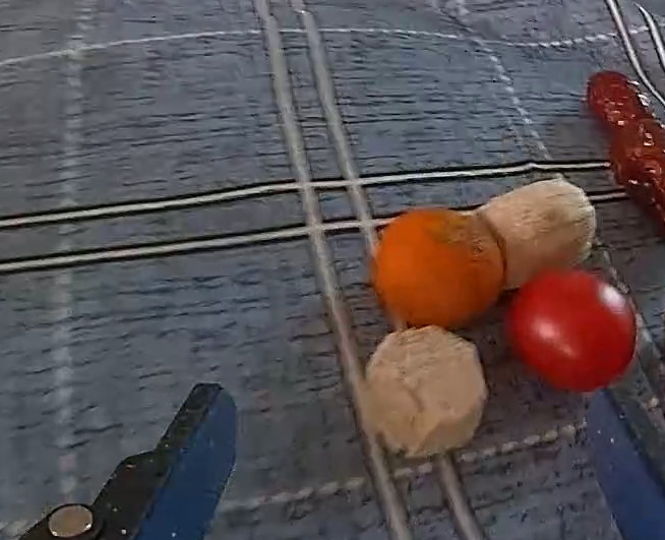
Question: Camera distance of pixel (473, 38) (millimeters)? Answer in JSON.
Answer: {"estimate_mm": 233}

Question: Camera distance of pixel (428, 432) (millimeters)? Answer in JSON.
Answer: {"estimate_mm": 130}

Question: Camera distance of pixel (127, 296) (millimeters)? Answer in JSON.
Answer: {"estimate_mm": 157}

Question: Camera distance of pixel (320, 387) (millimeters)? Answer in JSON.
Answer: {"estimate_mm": 147}

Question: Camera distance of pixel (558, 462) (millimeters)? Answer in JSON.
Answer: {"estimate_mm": 139}

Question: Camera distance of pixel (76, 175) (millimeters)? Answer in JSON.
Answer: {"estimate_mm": 178}

